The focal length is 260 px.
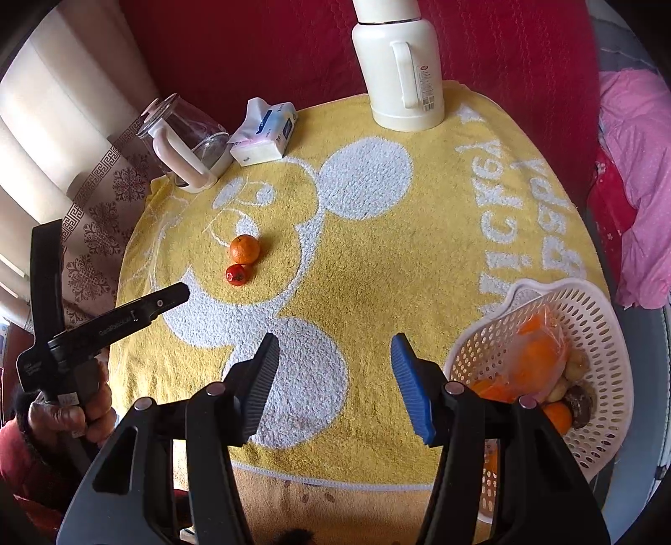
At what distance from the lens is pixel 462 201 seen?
0.887 feet

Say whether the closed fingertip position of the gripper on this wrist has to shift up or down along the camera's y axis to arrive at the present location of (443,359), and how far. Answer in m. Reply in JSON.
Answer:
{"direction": "down", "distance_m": 0.040}

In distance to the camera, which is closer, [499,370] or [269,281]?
[499,370]

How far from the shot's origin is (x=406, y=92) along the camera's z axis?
0.264 m

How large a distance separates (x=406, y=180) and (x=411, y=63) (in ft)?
0.519

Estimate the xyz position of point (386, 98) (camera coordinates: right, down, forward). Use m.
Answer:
(0.081, -0.262, 0.311)

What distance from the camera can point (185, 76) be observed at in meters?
0.649

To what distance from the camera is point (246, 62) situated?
24.59 inches

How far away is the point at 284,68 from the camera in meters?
0.650

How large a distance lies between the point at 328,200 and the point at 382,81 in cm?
19.7

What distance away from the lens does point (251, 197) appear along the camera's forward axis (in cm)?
37.2

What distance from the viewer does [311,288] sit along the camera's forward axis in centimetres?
28.5

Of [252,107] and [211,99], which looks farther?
[211,99]

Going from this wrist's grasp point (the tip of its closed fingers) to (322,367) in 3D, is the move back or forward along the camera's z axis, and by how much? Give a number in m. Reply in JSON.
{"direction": "forward", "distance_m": 0.115}

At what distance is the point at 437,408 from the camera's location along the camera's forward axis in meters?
0.072

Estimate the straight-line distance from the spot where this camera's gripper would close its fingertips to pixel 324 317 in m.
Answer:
0.138

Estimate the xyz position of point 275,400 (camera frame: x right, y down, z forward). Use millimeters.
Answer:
(-60, 131, 243)

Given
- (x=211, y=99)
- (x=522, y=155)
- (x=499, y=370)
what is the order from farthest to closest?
(x=211, y=99), (x=522, y=155), (x=499, y=370)

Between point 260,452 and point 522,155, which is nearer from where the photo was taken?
point 260,452

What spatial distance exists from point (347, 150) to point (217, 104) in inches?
31.02

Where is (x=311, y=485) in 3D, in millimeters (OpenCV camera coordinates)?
(-21, 207, 191)

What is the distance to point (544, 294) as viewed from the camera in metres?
0.143

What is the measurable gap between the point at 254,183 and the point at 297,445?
1.245 ft

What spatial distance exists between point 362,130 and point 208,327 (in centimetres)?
38.2

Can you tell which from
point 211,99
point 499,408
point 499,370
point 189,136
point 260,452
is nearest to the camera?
point 499,408

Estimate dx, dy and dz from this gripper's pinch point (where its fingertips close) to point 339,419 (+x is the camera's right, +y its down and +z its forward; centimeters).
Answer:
(0.5, 10.0, 8.8)

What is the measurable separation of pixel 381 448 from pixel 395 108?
42.9 centimetres
